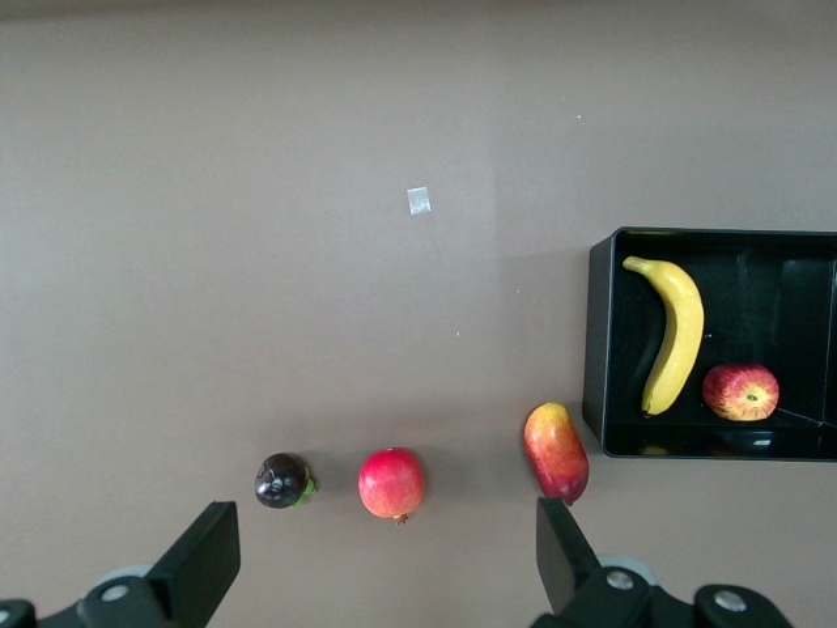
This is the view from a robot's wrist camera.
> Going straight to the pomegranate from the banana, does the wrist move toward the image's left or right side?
left
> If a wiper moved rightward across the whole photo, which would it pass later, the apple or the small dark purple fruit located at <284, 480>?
the apple
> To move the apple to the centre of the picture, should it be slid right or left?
left
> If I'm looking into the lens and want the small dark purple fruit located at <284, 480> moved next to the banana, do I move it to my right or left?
left
